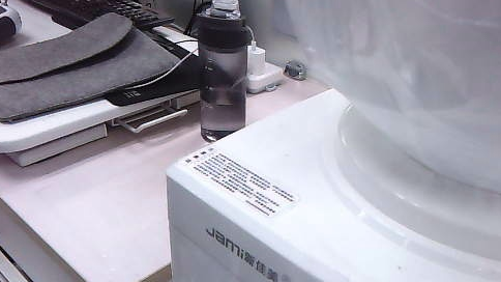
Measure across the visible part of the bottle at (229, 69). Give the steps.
Physical size ~ 6.5 cm
Edges: (201, 70), (247, 69)
Apparent size = sqrt((247 - 201)**2 + (70 - 69)**2) = 46 px
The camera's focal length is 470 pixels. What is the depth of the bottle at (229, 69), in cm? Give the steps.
Distance = focal length * physical size / apparent size = 470 * 6.5 / 46 = 66.4 cm
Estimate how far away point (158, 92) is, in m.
0.720
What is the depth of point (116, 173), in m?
0.644
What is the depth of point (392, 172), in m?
0.276
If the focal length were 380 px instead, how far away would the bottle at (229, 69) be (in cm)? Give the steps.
Distance = focal length * physical size / apparent size = 380 * 6.5 / 46 = 53.7 cm
